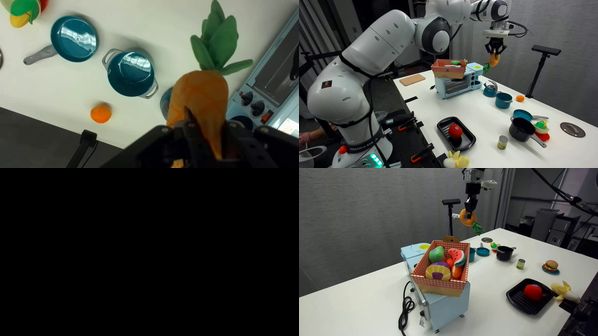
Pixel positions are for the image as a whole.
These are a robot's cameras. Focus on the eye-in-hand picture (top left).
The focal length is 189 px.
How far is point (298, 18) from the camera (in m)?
0.445
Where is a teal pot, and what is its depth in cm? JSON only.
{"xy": [129, 75], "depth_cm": 52.9}
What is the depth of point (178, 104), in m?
0.168
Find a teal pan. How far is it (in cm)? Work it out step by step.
Pixel: (74, 38)
Edges: (59, 18), (61, 55)
Span in the image = √((61 - 59)² + (55 - 18)²) = 37 px
Actual span ≈ 8.9 cm
Depth = focal length · actual span / span in the image = 189 · 8.9 / 37 = 45.5 cm
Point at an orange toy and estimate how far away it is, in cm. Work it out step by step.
Pixel: (100, 114)
Edges: (96, 104), (106, 122)
Span in the image = √((106 - 96)² + (122 - 104)²) = 21 px
Actual span ≈ 5.8 cm
Depth = focal length · actual span / span in the image = 189 · 5.8 / 21 = 52.2 cm
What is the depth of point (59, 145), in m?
1.195
